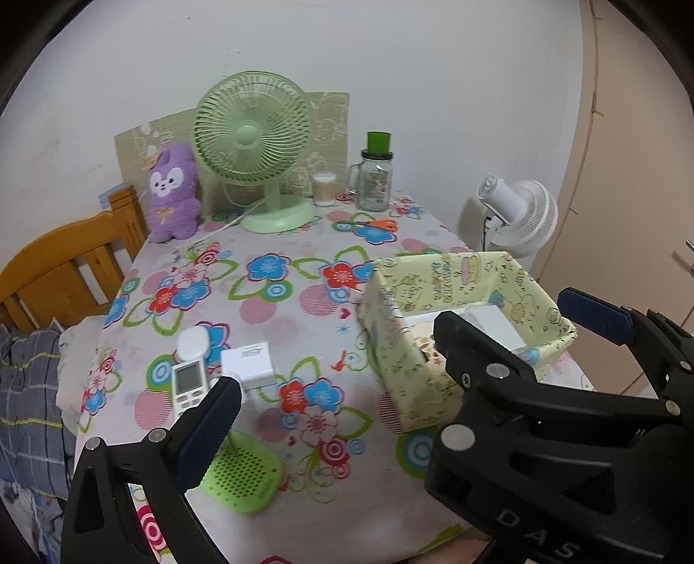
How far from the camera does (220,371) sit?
0.277 metres

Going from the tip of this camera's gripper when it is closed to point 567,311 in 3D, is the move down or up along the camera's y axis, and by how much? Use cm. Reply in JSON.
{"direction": "up", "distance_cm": 3.0}

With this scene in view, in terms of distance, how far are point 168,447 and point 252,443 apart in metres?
0.180

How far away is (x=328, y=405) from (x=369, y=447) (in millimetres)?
60

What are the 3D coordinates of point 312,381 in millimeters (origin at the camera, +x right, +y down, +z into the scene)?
(-40, 84, 277)

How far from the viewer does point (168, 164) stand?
1.397 ft

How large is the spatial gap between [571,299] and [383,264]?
0.608 feet

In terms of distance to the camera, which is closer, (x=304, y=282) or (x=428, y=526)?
(x=428, y=526)

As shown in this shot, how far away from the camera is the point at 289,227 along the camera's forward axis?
0.516 m

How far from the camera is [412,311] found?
32.6 centimetres

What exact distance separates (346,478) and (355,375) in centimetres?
11.3

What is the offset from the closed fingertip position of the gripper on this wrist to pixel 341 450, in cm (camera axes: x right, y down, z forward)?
(-0.8, 10.3, 9.2)

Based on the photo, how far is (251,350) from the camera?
271 mm

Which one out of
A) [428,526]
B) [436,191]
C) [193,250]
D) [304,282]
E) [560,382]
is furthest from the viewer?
[436,191]

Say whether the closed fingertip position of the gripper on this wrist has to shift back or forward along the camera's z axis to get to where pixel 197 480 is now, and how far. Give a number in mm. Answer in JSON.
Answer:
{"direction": "back", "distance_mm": 67}

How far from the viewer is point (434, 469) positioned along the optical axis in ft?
0.158

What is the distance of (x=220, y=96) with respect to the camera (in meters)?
0.288

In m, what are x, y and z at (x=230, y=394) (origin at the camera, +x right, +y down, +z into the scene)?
(-0.049, 0.037, 0.097)

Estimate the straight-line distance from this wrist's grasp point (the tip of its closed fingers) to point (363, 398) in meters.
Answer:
0.149

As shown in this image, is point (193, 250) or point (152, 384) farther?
point (193, 250)

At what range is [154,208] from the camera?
0.440 m

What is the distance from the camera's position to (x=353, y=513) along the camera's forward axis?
0.581 ft

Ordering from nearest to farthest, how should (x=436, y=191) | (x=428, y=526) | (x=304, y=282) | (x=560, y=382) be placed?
(x=428, y=526), (x=560, y=382), (x=304, y=282), (x=436, y=191)

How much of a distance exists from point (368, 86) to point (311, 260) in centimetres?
48.4

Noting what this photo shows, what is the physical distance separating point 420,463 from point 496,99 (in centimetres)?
98.1

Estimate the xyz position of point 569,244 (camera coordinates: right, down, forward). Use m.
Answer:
(1.016, -0.273, 0.900)

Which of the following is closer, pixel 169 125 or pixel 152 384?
pixel 152 384
